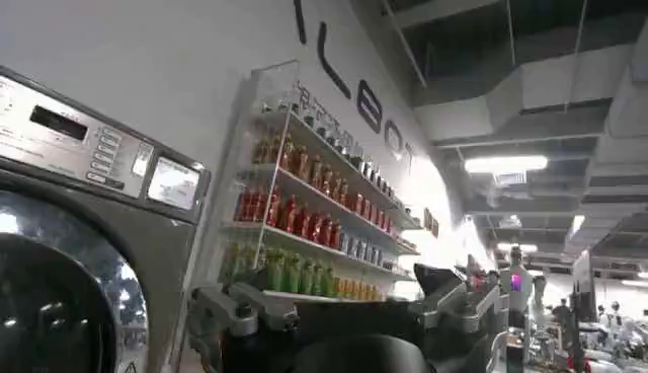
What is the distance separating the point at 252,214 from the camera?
1.749m

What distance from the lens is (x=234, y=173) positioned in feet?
6.146

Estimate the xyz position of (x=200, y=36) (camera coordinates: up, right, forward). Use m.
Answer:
(0.872, -0.710, 1.855)

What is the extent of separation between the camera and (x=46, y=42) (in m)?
1.247

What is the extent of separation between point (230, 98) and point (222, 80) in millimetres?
113

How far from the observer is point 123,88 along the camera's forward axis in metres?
1.470

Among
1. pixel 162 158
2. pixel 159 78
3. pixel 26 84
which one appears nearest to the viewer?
pixel 26 84

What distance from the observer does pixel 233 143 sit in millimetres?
1976

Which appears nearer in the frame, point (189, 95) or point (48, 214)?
point (48, 214)

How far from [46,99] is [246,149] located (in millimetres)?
1466

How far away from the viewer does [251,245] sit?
1.713 meters

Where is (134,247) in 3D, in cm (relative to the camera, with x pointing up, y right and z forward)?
(-10.3, -35.2, 60.0)

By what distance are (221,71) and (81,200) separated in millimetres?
1630

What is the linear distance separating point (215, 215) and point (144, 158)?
125.8cm

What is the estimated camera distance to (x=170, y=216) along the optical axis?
0.663 m

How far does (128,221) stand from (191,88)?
138.8 centimetres

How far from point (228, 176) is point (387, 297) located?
2.233 m

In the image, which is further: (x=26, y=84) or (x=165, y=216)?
(x=165, y=216)

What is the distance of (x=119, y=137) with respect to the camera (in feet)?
1.868

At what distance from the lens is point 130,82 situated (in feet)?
4.915

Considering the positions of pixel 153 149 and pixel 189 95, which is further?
pixel 189 95

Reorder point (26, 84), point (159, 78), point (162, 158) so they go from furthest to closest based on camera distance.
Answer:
point (159, 78)
point (162, 158)
point (26, 84)

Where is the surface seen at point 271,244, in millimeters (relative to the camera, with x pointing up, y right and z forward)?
(-294, -302, 1833)
